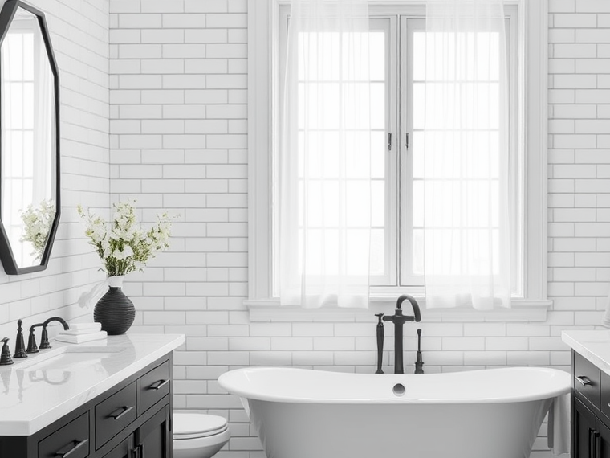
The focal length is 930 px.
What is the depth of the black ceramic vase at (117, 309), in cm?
394.3
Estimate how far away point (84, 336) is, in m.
3.684
